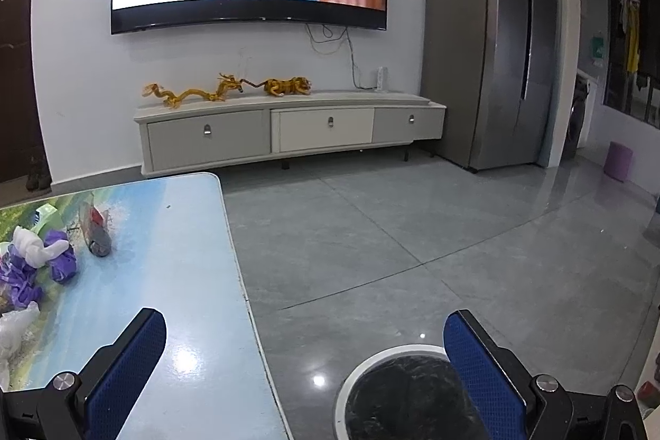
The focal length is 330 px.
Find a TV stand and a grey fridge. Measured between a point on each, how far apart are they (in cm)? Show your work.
TV stand: pixel (202, 134), depth ≈ 141.3 cm
Grey fridge: pixel (490, 12), depth ≈ 138.9 cm
Offset across the image ≈ 173.8 cm
Depth offset = 141.3 − 138.9 = 2.4 cm
Distance = √(offset across the image² + depth offset²) = √(173.8² + 2.4²) = 173.8 cm
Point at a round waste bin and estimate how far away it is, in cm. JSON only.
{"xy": [410, 433], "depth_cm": 48.3}
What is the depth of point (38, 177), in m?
1.56
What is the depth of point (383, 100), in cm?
173.5
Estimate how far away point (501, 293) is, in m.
0.92
